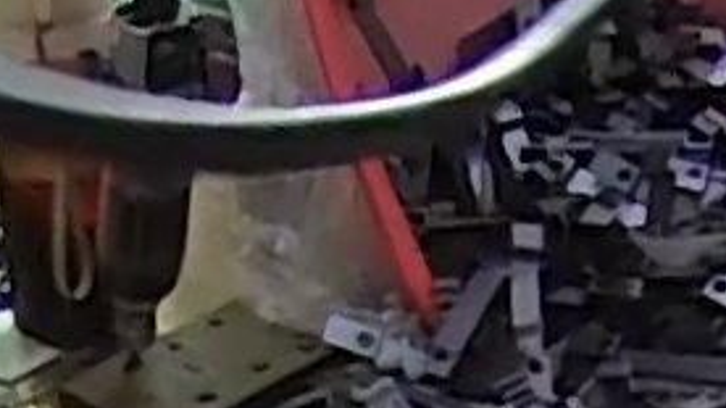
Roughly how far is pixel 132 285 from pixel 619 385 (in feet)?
0.759

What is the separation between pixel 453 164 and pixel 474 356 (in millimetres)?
206

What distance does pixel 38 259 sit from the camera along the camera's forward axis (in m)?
0.799

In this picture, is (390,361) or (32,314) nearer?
(390,361)

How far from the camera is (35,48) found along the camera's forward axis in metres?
0.743

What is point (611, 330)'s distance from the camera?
0.724m

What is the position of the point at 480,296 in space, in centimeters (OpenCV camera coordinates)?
(5.6, 4.4, 72.1)

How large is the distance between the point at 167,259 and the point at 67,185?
7.4cm

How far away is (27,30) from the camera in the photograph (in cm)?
75.0

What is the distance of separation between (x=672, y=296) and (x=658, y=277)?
0.043 feet

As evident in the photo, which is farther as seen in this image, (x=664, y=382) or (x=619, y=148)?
(x=619, y=148)

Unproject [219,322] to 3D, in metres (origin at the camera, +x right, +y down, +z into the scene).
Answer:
(-0.076, 0.063, 0.801)

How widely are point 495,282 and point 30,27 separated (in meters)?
0.262

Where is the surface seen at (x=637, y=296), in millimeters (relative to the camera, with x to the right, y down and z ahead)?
(132, 44, 731)

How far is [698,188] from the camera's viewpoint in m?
0.776

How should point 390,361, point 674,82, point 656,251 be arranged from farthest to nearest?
point 674,82, point 656,251, point 390,361

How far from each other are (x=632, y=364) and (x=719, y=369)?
0.135ft

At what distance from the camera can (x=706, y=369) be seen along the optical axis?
26.81 inches

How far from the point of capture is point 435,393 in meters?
0.654

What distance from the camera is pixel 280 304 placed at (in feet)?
2.650

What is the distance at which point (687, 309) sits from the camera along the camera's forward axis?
0.721m

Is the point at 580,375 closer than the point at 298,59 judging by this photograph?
Yes

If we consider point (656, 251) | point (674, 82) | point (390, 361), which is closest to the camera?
point (390, 361)
